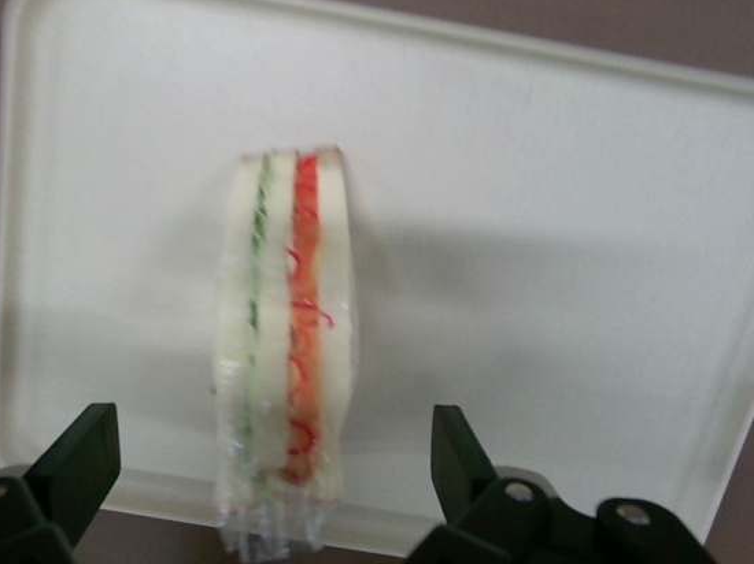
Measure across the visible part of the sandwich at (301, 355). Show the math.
Physical size ≈ 5.1 cm
Edge pixels: (214, 351), (355, 358)
Apparent size = √((355 − 214)² + (358 − 351)²) = 141 px
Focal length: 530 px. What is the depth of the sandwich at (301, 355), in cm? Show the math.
Depth = focal length × physical size ÷ apparent size = 530 × 5.1 ÷ 141 = 19.2 cm
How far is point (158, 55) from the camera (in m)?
0.241
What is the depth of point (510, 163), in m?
0.249
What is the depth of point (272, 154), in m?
0.245
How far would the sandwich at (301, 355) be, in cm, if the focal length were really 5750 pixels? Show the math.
Depth = focal length × physical size ÷ apparent size = 5750 × 5.1 ÷ 141 = 208.0 cm
